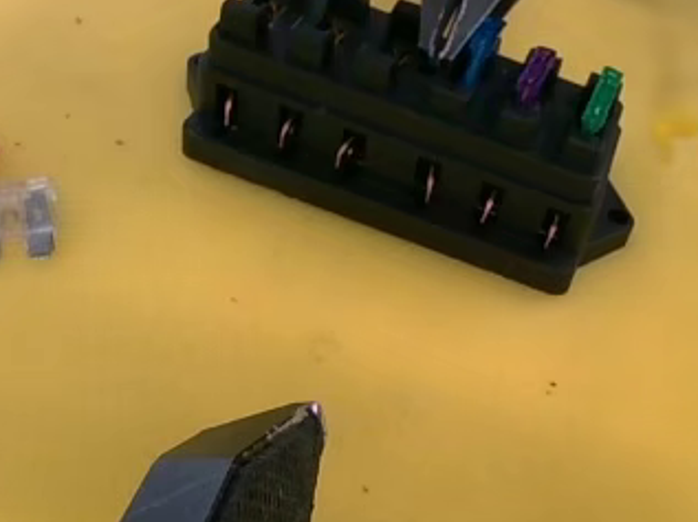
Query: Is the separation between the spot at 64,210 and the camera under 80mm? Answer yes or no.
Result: No.
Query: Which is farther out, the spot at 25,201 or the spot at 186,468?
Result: The spot at 25,201.
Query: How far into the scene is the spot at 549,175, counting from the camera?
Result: About 186mm.
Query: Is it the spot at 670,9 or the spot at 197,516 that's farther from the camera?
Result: The spot at 670,9.
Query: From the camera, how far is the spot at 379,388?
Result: About 177mm.
